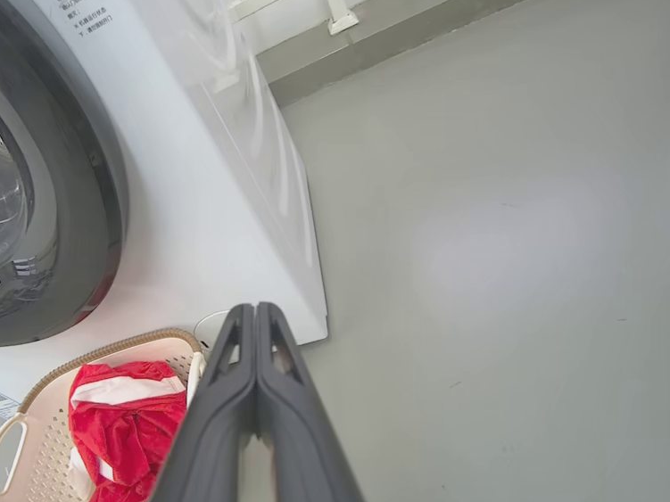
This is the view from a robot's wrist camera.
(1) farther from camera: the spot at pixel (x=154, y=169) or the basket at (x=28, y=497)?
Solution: Probably the basket at (x=28, y=497).
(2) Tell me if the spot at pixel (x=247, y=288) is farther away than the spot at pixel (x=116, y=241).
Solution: Yes.
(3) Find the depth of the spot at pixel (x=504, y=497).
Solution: It's about 17.0 in away.
